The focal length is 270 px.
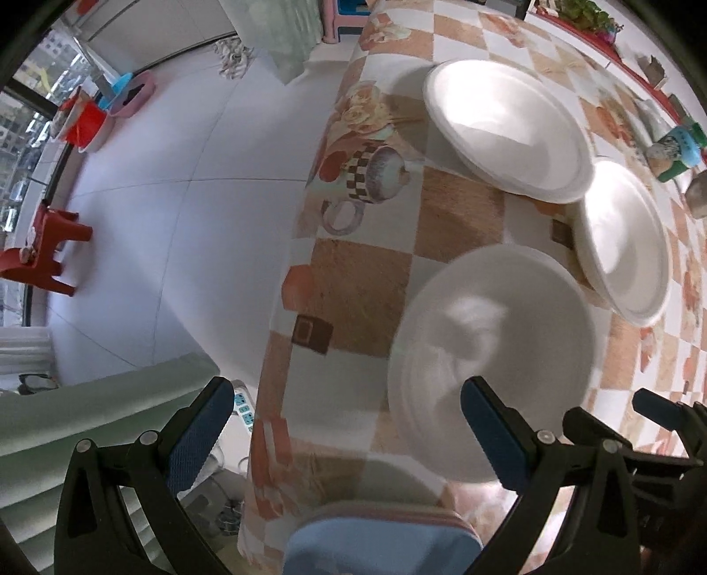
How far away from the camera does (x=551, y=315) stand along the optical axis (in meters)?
0.145

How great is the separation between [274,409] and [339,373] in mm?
57

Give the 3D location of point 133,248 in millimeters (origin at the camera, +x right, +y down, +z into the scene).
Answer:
(-872, -202, 850)

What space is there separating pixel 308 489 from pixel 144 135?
162.0 cm

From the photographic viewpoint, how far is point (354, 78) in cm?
20.8

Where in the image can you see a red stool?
[39, 252]

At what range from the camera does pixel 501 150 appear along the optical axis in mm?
183

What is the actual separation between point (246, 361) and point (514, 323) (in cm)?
75.3

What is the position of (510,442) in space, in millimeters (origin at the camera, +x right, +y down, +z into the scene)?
(48, 43, 62)

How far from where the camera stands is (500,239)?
0.181 meters

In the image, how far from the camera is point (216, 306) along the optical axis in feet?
2.586

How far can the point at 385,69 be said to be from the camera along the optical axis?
204 mm

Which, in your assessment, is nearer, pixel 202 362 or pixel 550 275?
pixel 550 275

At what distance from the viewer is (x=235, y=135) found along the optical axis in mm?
848

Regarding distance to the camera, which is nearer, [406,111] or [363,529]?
[363,529]

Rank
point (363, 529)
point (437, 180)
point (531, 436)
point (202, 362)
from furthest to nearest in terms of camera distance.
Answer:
point (202, 362) > point (437, 180) > point (363, 529) > point (531, 436)

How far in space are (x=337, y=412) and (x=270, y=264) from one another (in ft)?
2.175

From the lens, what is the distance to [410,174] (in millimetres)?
193
